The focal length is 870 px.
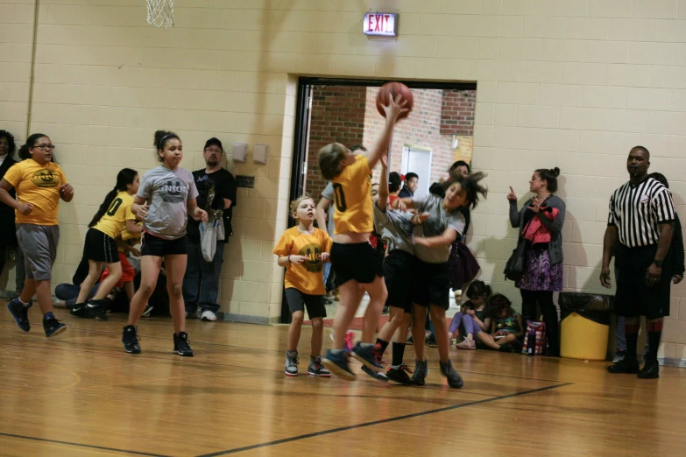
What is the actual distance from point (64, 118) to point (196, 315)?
2.81 m

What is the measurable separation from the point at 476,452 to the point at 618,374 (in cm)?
404

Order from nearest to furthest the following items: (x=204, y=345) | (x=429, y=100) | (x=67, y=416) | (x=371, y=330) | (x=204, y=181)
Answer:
(x=67, y=416), (x=371, y=330), (x=204, y=345), (x=204, y=181), (x=429, y=100)

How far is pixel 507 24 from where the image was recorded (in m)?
8.80

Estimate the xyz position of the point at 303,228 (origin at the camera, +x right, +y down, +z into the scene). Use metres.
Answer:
(-0.28, 0.00, 6.07)

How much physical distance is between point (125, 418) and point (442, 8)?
6.23 meters

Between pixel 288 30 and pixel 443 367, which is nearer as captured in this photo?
pixel 443 367

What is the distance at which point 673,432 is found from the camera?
462 cm

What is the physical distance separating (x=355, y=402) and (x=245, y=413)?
2.66 feet

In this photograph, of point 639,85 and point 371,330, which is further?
point 639,85

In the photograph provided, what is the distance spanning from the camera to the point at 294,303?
590 centimetres

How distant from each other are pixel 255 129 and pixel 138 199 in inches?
135

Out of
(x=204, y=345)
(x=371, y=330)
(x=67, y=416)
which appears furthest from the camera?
(x=204, y=345)

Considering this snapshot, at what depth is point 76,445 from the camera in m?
3.38

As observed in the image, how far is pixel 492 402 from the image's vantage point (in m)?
5.21

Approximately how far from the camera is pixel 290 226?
9.58 m

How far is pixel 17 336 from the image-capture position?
22.4 feet

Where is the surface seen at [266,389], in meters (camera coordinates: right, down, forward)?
(-0.45, 0.95, 5.16)

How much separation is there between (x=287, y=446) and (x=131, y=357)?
285 centimetres

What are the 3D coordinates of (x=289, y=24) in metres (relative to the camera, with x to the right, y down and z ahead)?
(-0.58, -2.21, 9.38)

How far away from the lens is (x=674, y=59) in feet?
27.6

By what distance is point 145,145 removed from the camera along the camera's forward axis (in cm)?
980
